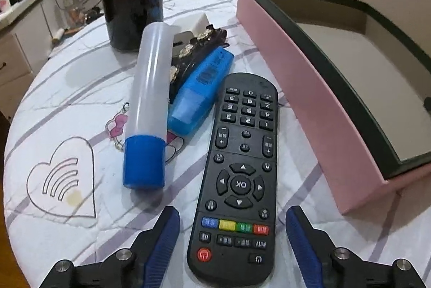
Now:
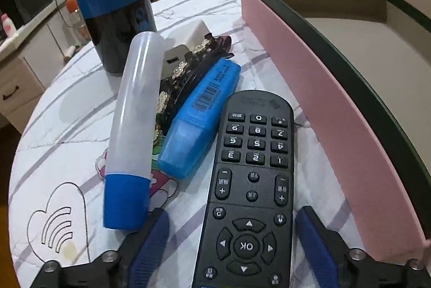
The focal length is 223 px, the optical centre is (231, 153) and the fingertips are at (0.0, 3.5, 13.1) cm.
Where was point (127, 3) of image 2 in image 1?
out of view
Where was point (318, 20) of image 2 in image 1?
[306, 25]
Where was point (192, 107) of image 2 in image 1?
[196, 80]
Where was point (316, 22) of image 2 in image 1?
[305, 27]
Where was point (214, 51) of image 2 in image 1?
[214, 40]
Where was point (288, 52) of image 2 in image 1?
[277, 48]
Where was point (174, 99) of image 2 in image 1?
[182, 73]
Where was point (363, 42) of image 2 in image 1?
[345, 47]
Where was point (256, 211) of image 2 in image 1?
[248, 159]
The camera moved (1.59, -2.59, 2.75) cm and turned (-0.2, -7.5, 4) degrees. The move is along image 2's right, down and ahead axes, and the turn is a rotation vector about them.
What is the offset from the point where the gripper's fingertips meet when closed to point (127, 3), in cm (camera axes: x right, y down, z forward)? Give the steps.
Same point in image 1: out of view, so can't triangulate
Estimated depth: about 13.7 cm
Right of the camera: about -8.5 cm
Down from the camera: about -12.2 cm
Offset = (right, down, depth) - fingertips = (-8.5, -12.2, 13.7) - (0.0, 3.5, 13.1) = (-8.5, -15.7, 0.6) cm
Between the fingers? no
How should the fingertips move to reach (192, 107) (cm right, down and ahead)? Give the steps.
Same point in image 1: (196, 80)
Lens distortion: small
Corrected for the turn = (196, 80) rotated by (0.2, 7.5, -4) degrees = (220, 82)
Shift in x = 220 - 192 = 28 px
Pixels from centre = 220 - 231 = -11 px
Depth = (focal length * move right - pixels from centre * move ahead) / shift = (223 * 1.59 - (-11) * 2.75) / 28 = (354.57 - (-30.25)) / 28 = 384.82 / 28 = 13.7 cm
Right of the camera = (x - centre x) * depth / focal length = (192 - 231) * 13.7 / 223 = -2.4 cm
Down from the camera = (y - centre y) * depth / focal length = (107 - 153) * 13.7 / 223 = -2.8 cm
Offset = (right, down, depth) - fingertips = (-2.4, -2.8, 13.7) - (0.0, 3.5, 13.1) = (-2.4, -6.3, 0.6) cm
Between the fingers? no
